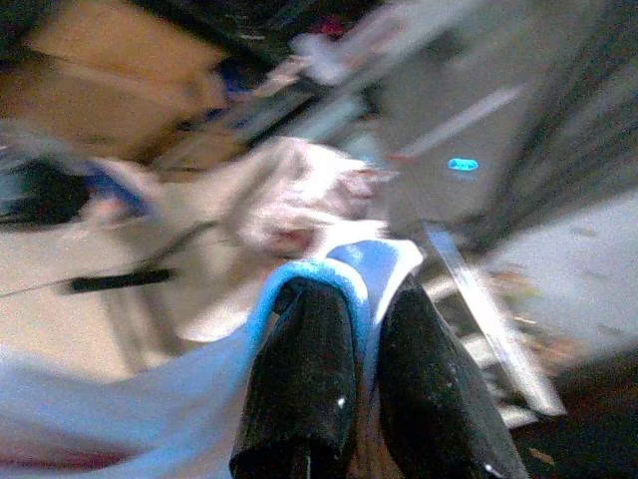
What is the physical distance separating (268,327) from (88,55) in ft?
3.545

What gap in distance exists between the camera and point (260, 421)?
60 mm

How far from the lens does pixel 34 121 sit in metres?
0.956

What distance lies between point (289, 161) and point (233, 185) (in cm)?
14.5

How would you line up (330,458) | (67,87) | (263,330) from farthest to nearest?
1. (67,87)
2. (263,330)
3. (330,458)

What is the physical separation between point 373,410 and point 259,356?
0.022 meters

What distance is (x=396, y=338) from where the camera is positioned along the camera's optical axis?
6.8 cm

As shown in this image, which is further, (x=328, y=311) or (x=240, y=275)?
(x=240, y=275)

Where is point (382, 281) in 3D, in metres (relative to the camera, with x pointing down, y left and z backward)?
(0.010, -0.013, -0.083)

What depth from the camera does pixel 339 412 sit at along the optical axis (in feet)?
0.191

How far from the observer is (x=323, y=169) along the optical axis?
882 millimetres

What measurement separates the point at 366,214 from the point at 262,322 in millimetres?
844

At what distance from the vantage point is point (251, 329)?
0.085 metres

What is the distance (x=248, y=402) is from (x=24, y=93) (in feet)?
3.597

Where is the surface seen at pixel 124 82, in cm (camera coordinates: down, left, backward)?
(-39.5, 50.4, -102.8)

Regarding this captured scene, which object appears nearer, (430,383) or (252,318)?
(430,383)

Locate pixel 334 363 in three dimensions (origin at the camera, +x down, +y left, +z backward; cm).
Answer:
(2.0, -0.2, -6.2)

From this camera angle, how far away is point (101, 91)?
0.970 meters

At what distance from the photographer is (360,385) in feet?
0.234

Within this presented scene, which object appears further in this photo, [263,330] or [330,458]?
[263,330]

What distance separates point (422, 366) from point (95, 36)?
107.7 centimetres

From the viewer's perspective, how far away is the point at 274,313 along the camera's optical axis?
0.082m

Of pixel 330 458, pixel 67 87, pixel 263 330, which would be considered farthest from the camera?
pixel 67 87
